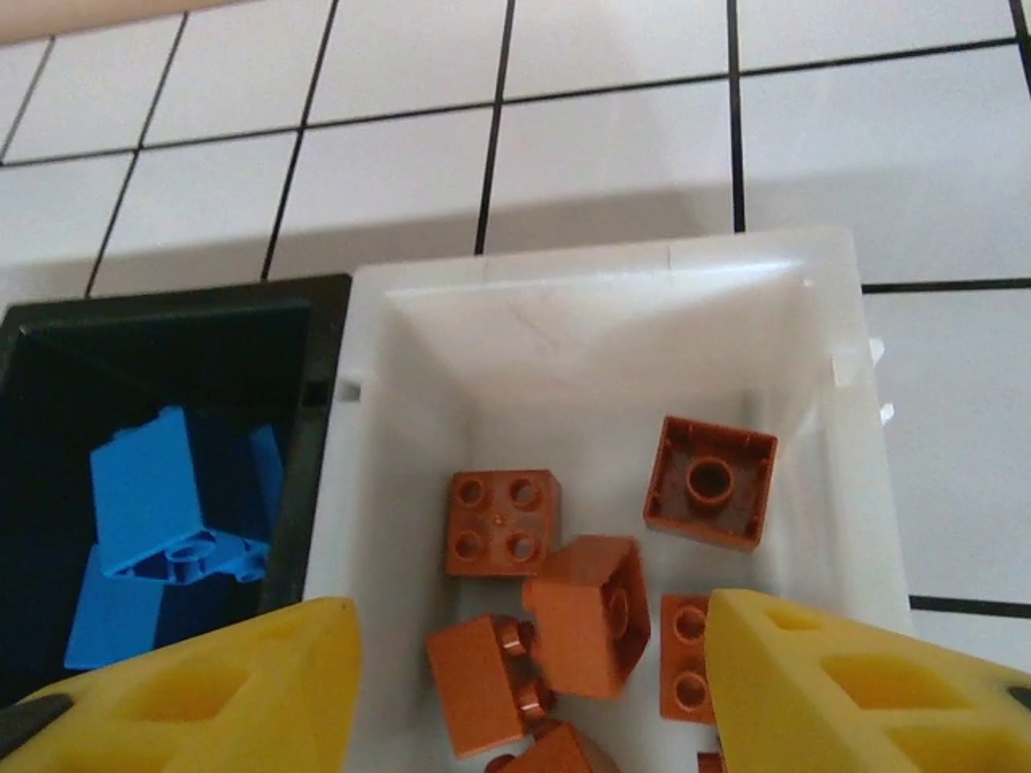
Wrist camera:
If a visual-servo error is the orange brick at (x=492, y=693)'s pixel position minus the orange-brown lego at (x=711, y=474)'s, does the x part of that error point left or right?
left
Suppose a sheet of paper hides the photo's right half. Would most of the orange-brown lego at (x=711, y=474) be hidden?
yes
